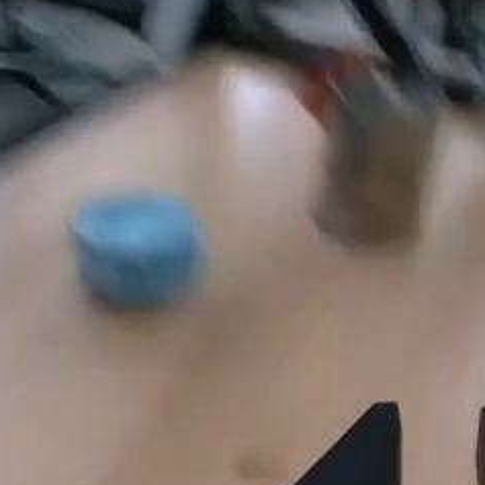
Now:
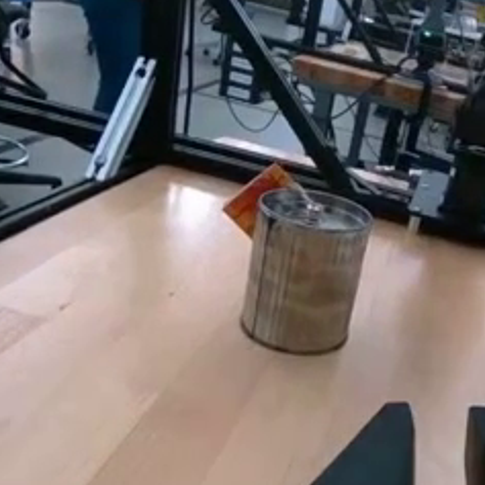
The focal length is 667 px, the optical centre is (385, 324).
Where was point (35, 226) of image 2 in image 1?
[94, 118]
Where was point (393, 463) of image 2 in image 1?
on the gripper
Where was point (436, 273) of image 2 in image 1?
out of view
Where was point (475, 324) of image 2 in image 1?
out of view
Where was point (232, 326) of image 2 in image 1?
[302, 224]
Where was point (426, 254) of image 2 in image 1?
out of view
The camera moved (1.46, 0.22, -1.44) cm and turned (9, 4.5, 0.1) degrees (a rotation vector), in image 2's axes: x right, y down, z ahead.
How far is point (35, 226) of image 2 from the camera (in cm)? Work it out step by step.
Match in image 1: (94, 118)
Lens distortion: small
Corrected for the turn = (94, 118) rotated by (-9, -4.5, -0.1) degrees = (41, 223)
Disparity in x = 41 − 35 = 6 px, too small to triangulate
Depth ≈ 52.7 cm
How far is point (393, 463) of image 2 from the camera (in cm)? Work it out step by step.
Match in image 1: it moves with the camera, so can't triangulate
Depth ≈ 8.2 cm
